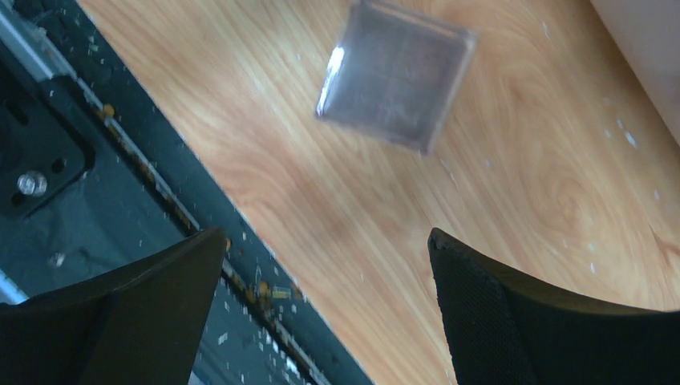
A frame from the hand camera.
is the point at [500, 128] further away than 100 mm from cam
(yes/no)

Yes.

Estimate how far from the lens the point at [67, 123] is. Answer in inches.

7.8 in.

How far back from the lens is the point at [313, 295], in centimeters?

22.5 cm.

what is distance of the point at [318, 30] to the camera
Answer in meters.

0.186 m.

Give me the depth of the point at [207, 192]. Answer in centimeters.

23.0 cm.

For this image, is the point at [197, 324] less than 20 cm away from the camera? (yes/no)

Yes.

